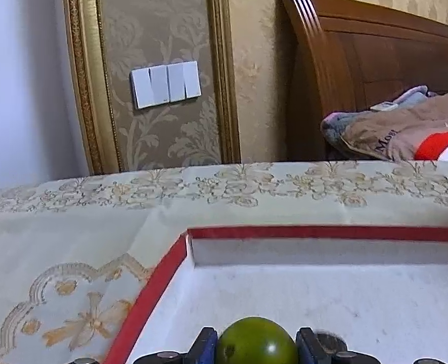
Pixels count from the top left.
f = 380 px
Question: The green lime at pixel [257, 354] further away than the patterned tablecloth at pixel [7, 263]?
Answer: Nope

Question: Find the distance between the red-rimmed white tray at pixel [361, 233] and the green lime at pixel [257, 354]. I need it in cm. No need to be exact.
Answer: 19 cm

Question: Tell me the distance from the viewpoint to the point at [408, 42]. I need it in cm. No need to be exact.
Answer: 146 cm

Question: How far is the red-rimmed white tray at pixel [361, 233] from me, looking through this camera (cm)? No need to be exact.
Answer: 29 cm

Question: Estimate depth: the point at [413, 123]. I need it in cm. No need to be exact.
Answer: 102 cm

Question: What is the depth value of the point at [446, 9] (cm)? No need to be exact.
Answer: 183 cm

